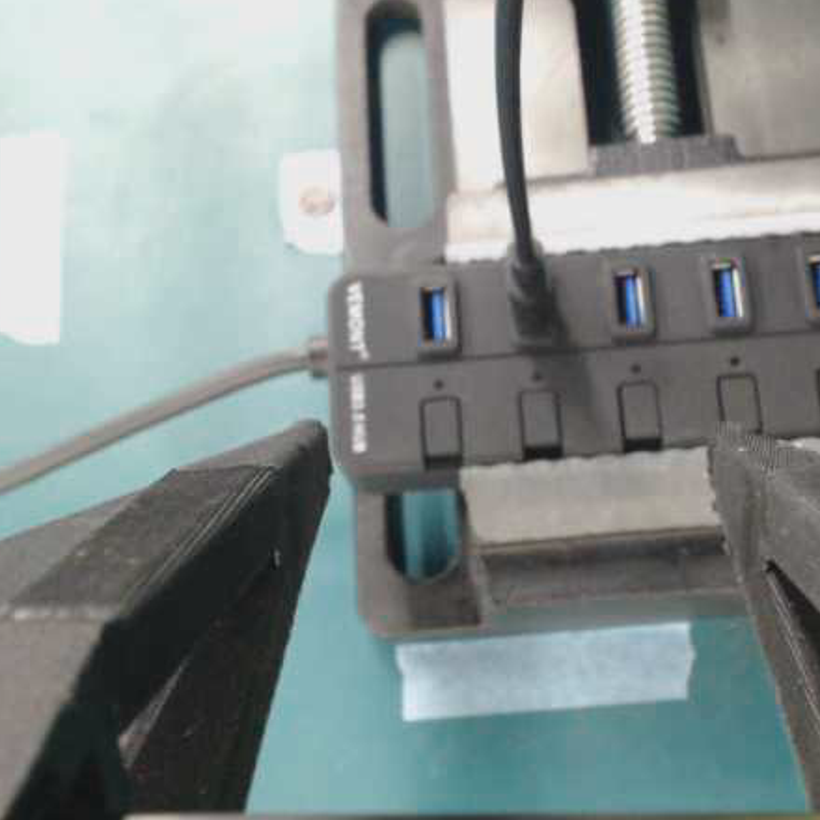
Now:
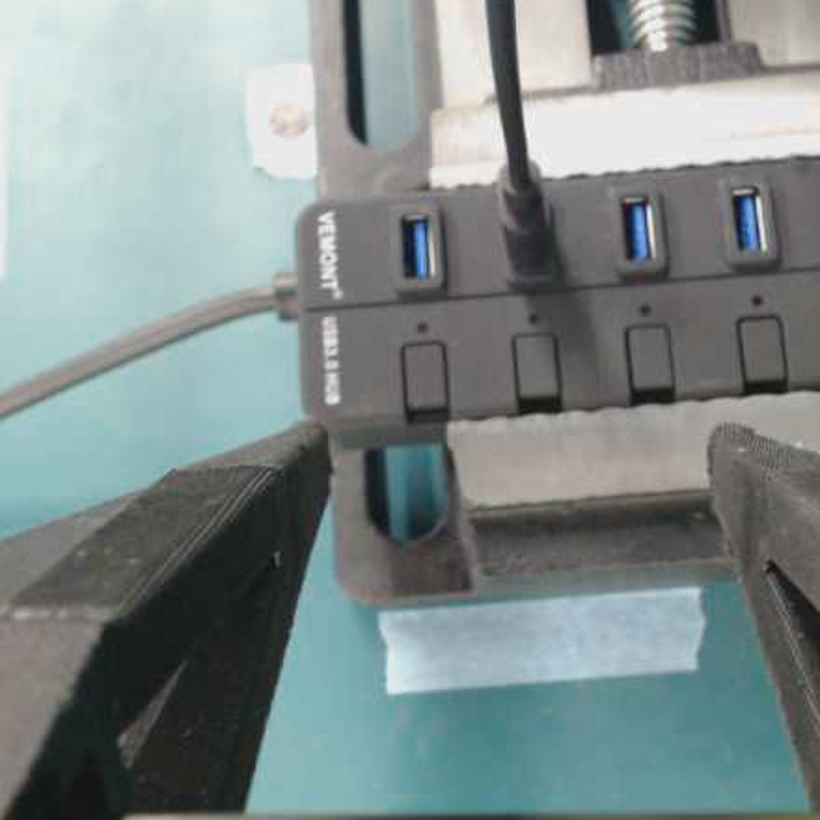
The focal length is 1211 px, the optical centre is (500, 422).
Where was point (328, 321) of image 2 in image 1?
[356, 379]
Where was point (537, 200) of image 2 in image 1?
[540, 273]
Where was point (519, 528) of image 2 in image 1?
[524, 562]
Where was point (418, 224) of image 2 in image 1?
[435, 294]
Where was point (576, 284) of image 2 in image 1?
[575, 346]
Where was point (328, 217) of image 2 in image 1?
[356, 287]
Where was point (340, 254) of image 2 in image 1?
[366, 320]
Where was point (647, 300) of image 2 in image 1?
[637, 361]
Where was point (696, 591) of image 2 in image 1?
[684, 626]
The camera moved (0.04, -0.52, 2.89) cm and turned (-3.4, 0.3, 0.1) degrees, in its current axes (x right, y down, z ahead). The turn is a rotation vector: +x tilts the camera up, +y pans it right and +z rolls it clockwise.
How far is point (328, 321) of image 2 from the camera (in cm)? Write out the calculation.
In image 1: (356, 379)
Lens distortion: small
With the camera's turn undone = (356, 379) rotated by (3.4, -0.3, -0.1) degrees = (349, 307)
Shift in x = 349 - 328 = 21 px
Pixels from centre = 349 - 500 = -151 px
Depth = (focal length · move right - pixels from centre · move ahead) / shift = (1211 · 0.04 - (-151) · 2.89) / 21 = (48.44 - (-436.39)) / 21 = 484.83 / 21 = 23.1 cm
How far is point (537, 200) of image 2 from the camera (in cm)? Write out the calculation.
In image 1: (540, 273)
Lens distortion: small
With the camera's turn undone = (540, 273) rotated by (3.4, -0.3, -0.1) degrees = (534, 199)
Shift in x = 534 - 537 = -3 px, too small to triangulate
Estimated depth ≈ 20.2 cm
